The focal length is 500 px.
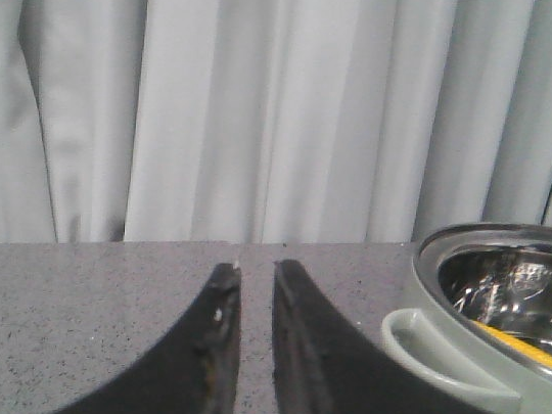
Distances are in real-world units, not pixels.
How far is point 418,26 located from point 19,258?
1.807 feet

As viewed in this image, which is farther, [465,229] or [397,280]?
[397,280]

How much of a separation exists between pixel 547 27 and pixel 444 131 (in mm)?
201

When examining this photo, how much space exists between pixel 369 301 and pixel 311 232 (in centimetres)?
15.5

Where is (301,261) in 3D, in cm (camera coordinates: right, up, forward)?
(3.1, -6.6, 62.6)

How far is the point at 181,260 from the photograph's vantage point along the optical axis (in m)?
0.59

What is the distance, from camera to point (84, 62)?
547 mm

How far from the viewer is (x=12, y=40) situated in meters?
0.51

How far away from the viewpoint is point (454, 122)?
733 millimetres

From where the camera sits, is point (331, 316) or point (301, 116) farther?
point (301, 116)

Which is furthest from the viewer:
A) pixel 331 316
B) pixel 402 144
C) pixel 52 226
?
pixel 402 144

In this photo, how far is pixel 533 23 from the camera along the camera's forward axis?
71.1cm

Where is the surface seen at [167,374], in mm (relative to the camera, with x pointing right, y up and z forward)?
(-14, -22, 68)

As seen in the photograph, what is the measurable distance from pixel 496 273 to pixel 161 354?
14.64 inches

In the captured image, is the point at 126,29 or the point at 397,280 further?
the point at 397,280

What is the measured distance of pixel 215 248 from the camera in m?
0.63

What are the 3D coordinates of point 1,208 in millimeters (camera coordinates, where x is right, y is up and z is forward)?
(-310, -1, 563)

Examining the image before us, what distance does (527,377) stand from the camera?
8.85 inches

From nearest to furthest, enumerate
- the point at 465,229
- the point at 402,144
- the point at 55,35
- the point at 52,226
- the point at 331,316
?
the point at 331,316, the point at 465,229, the point at 55,35, the point at 52,226, the point at 402,144

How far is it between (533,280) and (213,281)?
14.67 inches

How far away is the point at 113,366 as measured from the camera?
0.40m

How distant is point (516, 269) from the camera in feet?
1.31

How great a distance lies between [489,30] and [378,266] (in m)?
0.35
